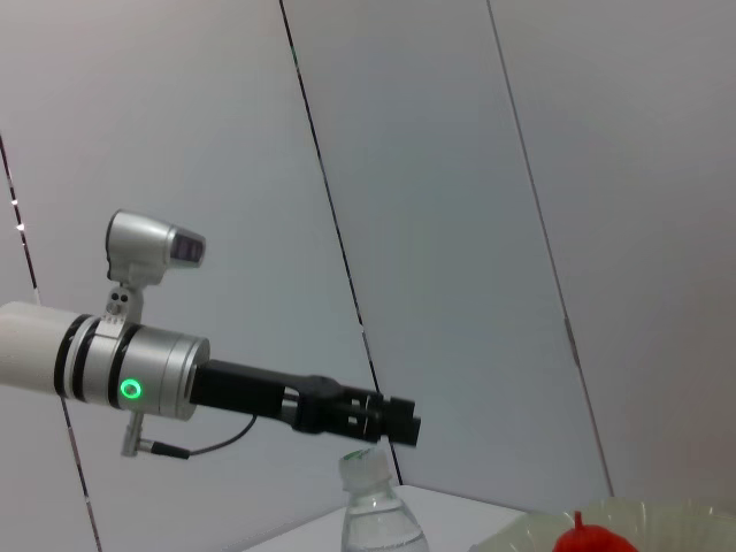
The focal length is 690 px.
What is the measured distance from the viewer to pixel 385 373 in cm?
99.7

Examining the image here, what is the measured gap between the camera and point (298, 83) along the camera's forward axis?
102.0 cm

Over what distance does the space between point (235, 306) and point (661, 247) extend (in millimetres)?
570

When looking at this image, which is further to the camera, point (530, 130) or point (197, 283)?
point (197, 283)

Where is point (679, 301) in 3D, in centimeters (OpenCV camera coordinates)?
(24.5, 1.9, 56.7)

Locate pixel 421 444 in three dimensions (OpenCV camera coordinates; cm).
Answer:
(6.3, 22.9, 95.7)

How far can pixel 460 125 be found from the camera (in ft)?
2.462

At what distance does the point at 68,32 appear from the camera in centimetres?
88.6

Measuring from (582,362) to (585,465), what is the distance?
0.109m

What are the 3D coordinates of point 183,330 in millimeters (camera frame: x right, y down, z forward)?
(-252, 69, 917)

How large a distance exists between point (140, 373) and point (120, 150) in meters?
0.540

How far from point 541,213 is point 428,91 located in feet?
0.685

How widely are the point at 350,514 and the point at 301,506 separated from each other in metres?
0.532

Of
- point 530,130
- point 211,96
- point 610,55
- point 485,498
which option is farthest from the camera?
point 211,96

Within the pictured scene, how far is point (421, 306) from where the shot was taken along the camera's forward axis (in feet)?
2.901

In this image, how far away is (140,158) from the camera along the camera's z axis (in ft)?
2.991

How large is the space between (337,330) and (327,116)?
1.002 ft

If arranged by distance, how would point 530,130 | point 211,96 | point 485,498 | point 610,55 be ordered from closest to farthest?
point 610,55, point 530,130, point 485,498, point 211,96

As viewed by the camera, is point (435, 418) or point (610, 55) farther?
point (435, 418)

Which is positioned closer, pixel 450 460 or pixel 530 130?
pixel 530 130

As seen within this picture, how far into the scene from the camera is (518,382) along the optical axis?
2.485 feet

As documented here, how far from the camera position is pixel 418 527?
0.466 meters

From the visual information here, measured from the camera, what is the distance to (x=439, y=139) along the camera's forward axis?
2.571ft
